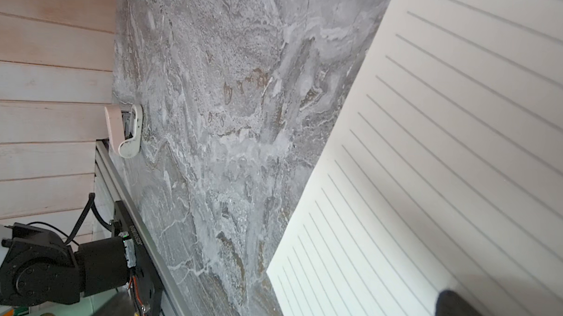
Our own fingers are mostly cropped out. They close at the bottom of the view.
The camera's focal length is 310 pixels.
Input: What distance is the lined notebook at column 531, row 170 from the robot's fingertips?
[a] 0.321 meters
[b] 0.086 meters
[c] 0.167 meters
Output: b
